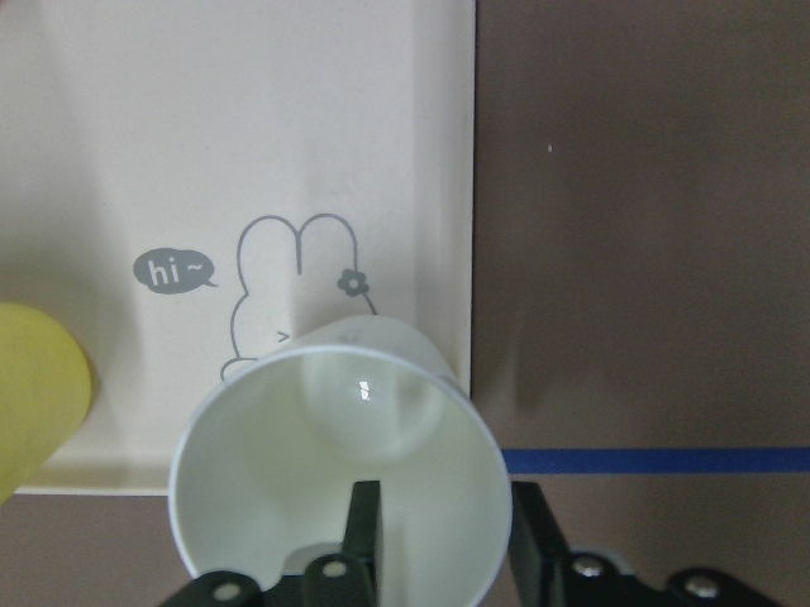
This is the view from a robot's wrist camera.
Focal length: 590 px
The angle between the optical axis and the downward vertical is 11 degrees.
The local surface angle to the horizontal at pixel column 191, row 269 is 0 degrees.
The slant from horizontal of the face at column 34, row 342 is 82 degrees.
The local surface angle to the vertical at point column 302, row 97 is 90 degrees.
